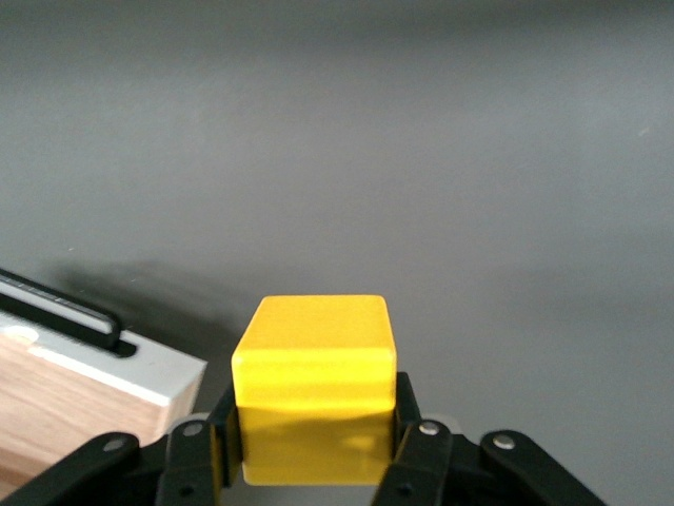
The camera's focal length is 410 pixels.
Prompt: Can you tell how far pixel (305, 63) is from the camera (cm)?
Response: 46 cm

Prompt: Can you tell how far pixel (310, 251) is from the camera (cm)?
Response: 51 cm

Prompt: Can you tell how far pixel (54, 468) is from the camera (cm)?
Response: 10 cm

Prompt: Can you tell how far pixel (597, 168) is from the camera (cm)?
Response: 45 cm

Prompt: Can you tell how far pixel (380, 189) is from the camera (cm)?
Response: 48 cm

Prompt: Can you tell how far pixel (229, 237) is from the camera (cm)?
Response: 52 cm

